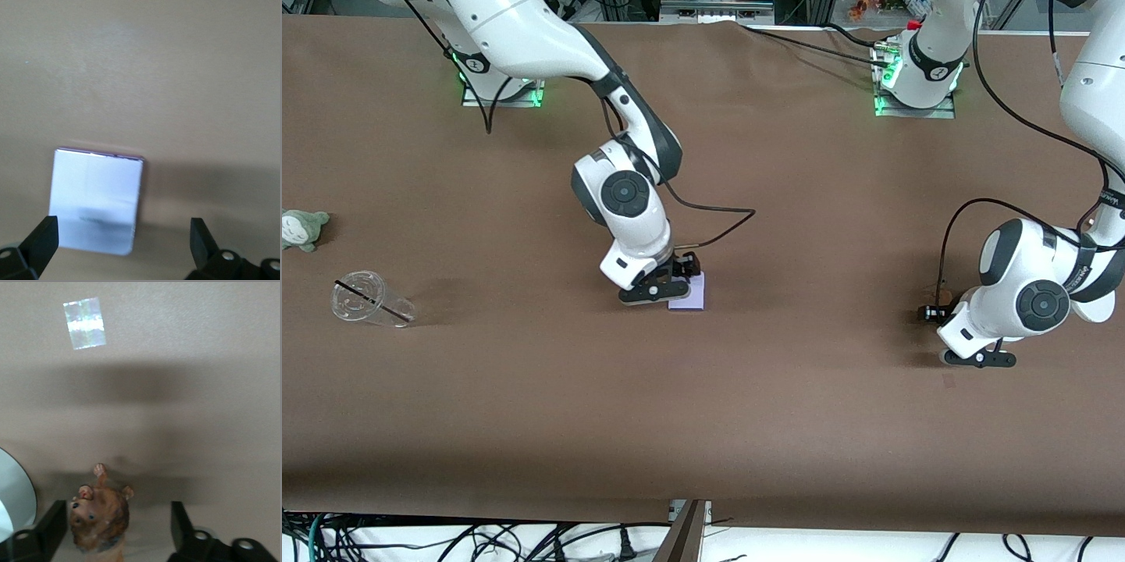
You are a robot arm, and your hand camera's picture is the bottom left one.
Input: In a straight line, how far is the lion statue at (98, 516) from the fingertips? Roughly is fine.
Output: 41 mm
